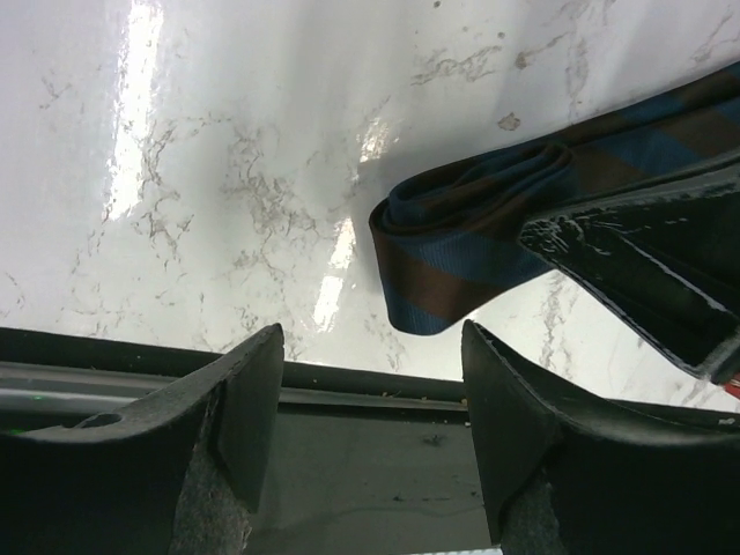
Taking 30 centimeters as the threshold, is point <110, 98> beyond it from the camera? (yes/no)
No.
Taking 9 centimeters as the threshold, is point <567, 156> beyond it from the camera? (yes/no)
Yes.
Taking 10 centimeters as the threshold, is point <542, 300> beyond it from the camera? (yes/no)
Yes.
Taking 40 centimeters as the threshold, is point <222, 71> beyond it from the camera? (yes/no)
No.
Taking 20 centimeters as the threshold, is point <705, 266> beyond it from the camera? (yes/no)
No.
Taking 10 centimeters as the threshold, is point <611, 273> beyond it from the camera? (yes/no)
Yes.
